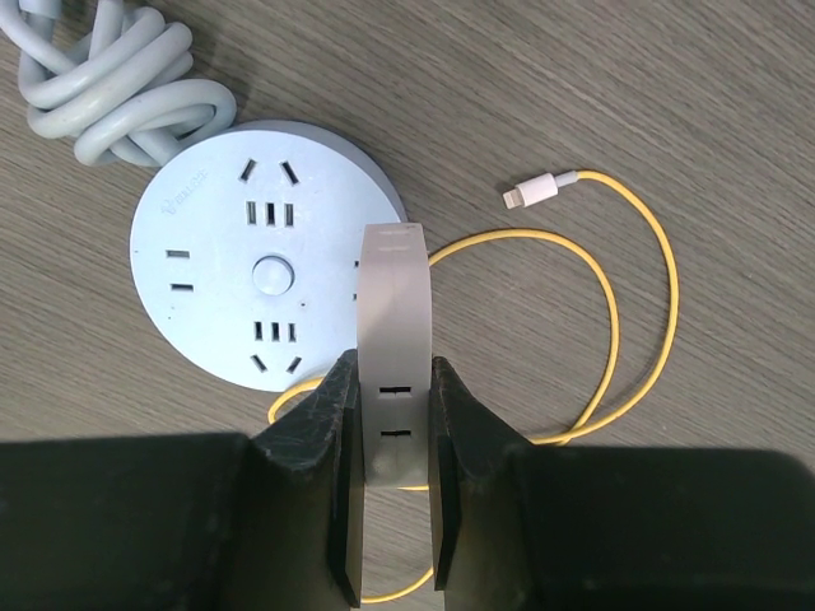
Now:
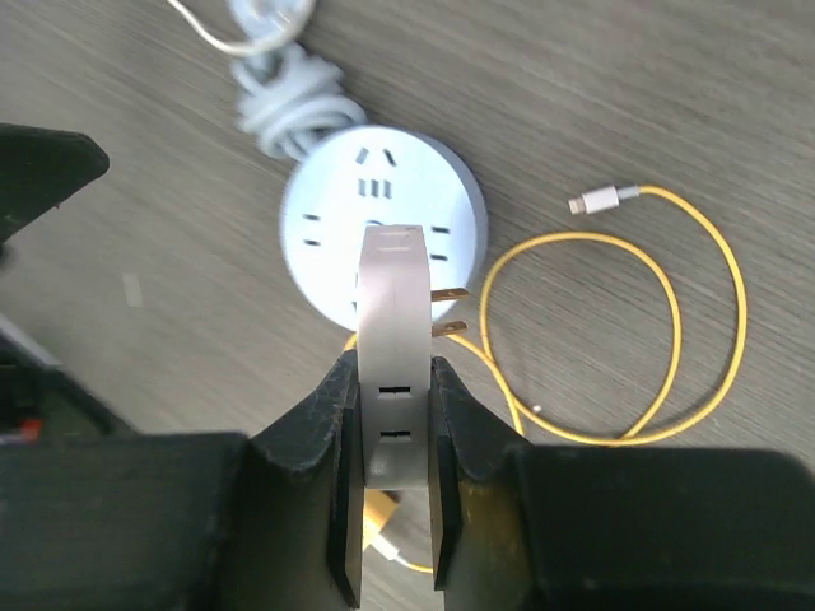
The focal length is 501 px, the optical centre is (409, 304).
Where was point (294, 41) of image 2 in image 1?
out of view
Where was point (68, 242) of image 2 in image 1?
out of view
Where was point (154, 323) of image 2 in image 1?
out of view
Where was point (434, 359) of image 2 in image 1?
on the gripper
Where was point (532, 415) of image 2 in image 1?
hidden
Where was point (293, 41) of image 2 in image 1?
out of view
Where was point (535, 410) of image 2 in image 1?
hidden
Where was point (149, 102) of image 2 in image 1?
out of view
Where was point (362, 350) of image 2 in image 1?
moved
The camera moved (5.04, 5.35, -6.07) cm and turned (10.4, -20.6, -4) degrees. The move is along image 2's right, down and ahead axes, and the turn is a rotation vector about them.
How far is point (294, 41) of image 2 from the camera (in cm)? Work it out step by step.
Match in image 1: out of view, so can't triangulate
Depth ≈ 25.4 cm
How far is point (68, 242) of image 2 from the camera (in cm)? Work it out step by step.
Match in image 1: out of view, so can't triangulate
Depth ≈ 35.5 cm
